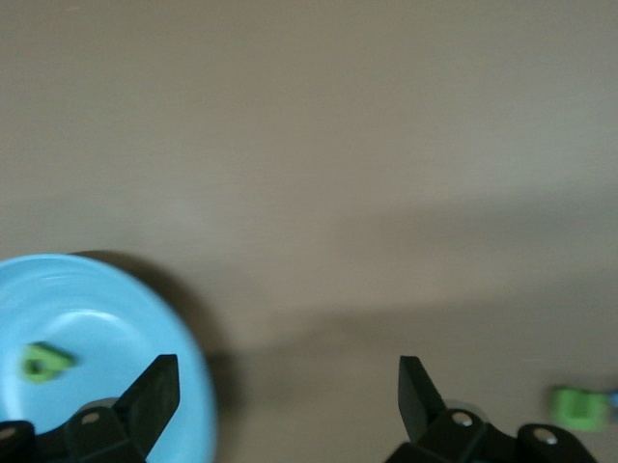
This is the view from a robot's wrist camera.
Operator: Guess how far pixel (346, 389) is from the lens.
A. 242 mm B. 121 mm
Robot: A
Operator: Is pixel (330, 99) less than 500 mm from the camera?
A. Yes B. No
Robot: A
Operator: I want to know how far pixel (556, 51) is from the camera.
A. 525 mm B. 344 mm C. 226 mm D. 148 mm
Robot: C
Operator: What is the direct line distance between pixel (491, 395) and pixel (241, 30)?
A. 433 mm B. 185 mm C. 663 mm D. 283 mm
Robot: D
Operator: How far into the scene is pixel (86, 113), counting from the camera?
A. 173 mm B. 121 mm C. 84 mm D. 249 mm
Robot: D
